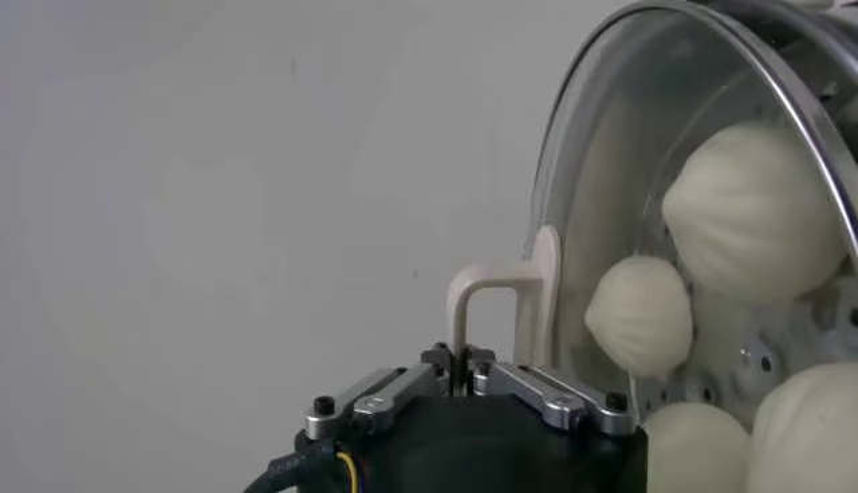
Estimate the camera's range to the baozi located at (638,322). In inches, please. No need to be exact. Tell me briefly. The baozi located at (638,322) has a depth from the camera of 10 in.
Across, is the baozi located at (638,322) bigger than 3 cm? Yep
